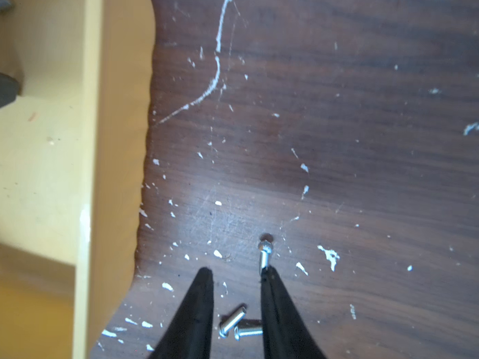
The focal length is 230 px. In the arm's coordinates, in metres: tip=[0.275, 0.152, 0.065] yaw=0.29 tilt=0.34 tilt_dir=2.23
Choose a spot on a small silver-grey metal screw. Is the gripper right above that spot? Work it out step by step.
Small silver-grey metal screw: pixel (229, 323)
Going straight down, the gripper lands at: (245, 220)
Error right in the picture ≈ -0.011 m
Error up in the picture ≈ -0.074 m
Picture right, in the arm's axes = (cos(yaw), sin(yaw)) = (cos(0.29), sin(0.29)) = (0.958, 0.286)
Picture up, in the arm's axes = (-sin(yaw), cos(yaw)) = (-0.286, 0.958)
Move = error right * picture right + error up * picture up = -0.011 * (0.958, 0.286) + (-0.074) * (-0.286, 0.958) = (0.011, -0.074) m
New position = tip + move = (0.275, 0.152) + (0.011, -0.074) = (0.286, 0.078) m
Distance to move = sqrt(0.011^2 + (-0.074)^2) = 0.075 m
Lined up (within 0.02 m)? 0.075 >= 0.02, so no
